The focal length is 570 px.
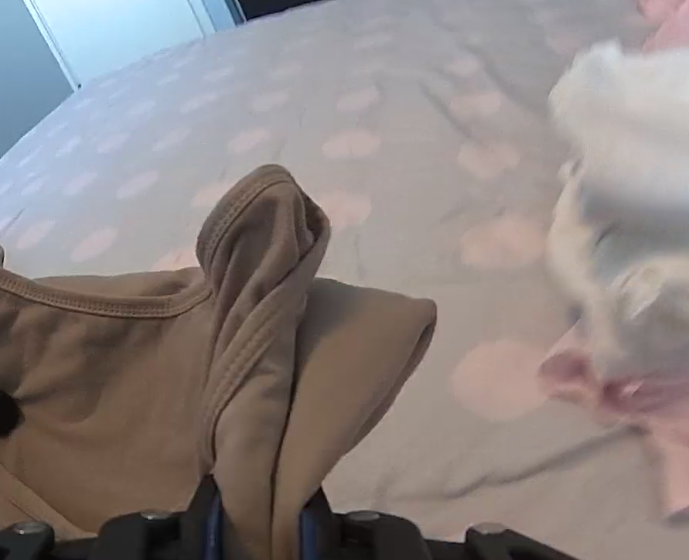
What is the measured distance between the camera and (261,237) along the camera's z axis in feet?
0.469

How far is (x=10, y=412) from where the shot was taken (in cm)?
17.9

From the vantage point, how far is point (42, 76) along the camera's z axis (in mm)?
2492

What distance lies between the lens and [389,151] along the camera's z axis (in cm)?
67.3

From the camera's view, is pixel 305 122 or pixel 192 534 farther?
pixel 305 122

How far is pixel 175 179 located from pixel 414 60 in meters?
0.429

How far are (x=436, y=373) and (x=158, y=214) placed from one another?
0.469 m

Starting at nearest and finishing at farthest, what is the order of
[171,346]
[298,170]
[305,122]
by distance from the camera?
[171,346], [298,170], [305,122]

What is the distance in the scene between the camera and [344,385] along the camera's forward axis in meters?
0.132

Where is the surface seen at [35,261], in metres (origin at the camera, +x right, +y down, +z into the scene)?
(-0.435, -0.035, 0.744)

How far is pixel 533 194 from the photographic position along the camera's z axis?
21.07 inches

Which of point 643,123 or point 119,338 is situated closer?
point 119,338

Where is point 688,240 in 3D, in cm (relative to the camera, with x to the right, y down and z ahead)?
(18.0, -2.6, 26.4)

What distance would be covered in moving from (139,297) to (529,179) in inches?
18.52

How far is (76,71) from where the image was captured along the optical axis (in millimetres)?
2664

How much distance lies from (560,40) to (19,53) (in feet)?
8.259

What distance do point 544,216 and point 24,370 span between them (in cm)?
44.7

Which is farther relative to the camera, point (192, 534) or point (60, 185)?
point (60, 185)

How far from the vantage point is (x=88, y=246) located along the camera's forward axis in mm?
718

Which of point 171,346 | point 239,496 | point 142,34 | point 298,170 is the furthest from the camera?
point 142,34

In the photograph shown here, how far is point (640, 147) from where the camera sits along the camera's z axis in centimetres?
27.2

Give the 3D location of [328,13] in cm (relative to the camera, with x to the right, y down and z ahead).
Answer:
(-2.2, -66.6, 134.5)

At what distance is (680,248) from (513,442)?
15.5 centimetres
